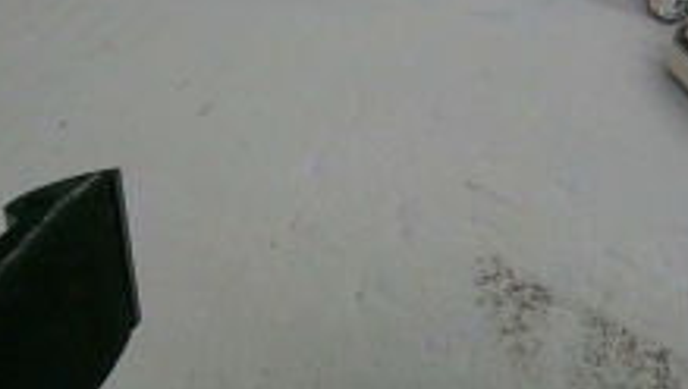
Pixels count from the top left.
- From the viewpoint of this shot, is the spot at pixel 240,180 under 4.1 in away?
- no
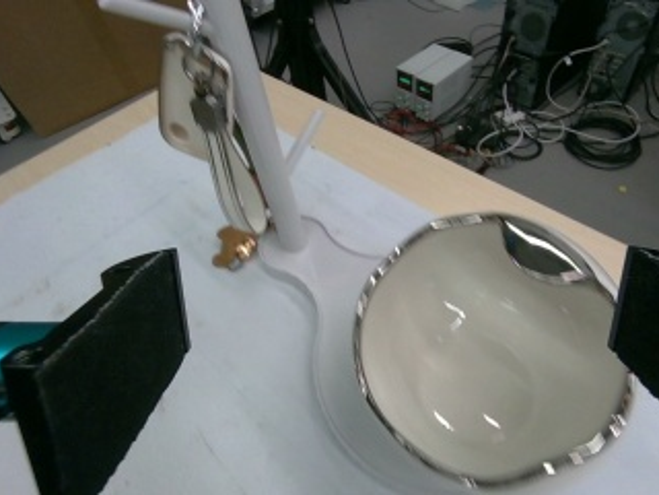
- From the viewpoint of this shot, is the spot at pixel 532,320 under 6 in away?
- no
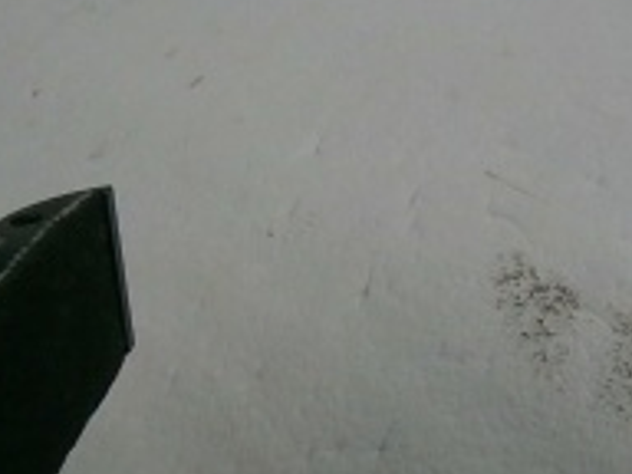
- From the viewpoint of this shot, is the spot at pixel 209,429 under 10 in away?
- yes
